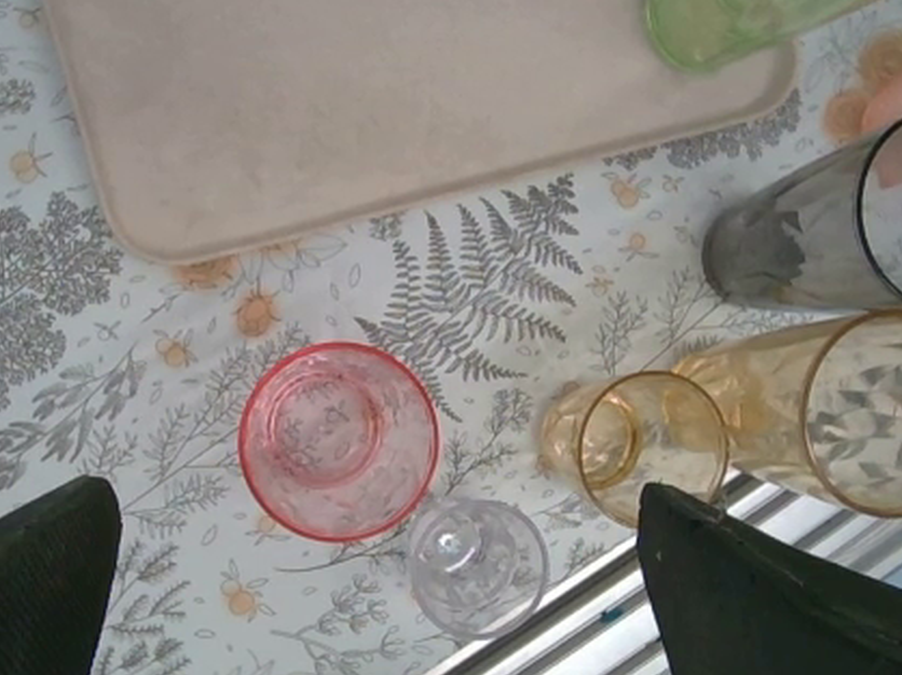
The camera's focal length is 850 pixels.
### distance camera the tray at (301,50)
(Unit: centimeters) No need to be exact. Number only.
43

### Where's the tray at (301,50) relative to the claw, left or right?
left

